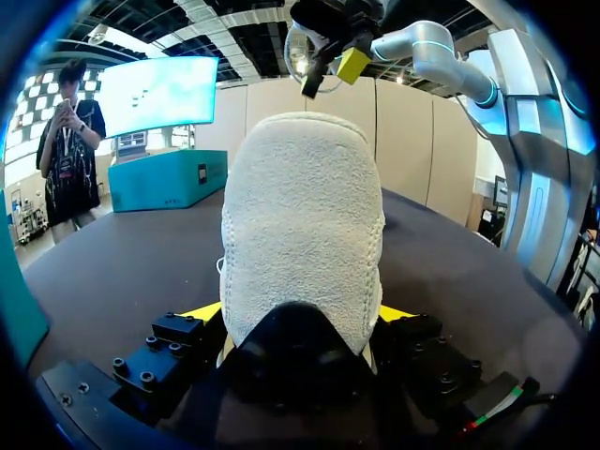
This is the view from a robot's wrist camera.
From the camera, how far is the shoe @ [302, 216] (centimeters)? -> 6.9
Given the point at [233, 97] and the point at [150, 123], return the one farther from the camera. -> point at [233, 97]
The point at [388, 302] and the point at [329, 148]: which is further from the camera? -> point at [388, 302]
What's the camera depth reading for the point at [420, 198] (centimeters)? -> 218.7
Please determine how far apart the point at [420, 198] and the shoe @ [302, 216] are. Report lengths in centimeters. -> 266.8
